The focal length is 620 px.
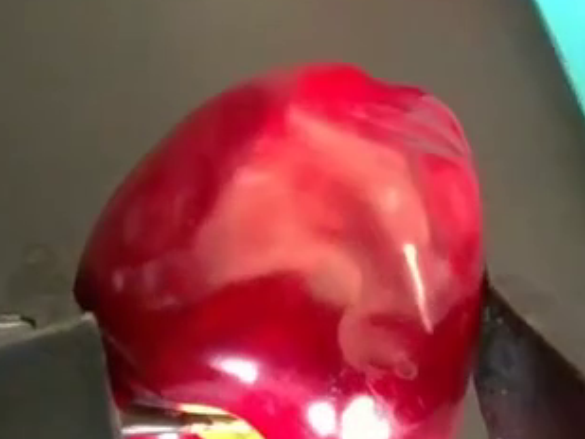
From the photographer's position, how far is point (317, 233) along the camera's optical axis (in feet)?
0.282

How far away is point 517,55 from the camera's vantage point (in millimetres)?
270

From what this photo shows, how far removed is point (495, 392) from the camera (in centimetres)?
9.5

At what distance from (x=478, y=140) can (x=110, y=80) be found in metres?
0.154

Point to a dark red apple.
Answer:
(292,296)

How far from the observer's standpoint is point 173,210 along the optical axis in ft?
0.299

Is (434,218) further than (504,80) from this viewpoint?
No

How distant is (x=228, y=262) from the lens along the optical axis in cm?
8.5

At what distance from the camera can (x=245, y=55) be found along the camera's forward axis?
0.262 metres

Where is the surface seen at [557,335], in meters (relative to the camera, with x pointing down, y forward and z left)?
(0.015, 0.079, -0.034)

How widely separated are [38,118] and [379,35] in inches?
5.87

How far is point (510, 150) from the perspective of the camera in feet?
0.828

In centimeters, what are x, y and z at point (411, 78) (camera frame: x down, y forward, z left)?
(-6.1, 26.3, -5.1)

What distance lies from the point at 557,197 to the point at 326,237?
0.621ft

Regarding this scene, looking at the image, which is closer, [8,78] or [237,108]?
[237,108]

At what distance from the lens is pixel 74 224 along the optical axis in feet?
0.753

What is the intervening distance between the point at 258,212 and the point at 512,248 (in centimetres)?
17.4

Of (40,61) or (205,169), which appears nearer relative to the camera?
(205,169)
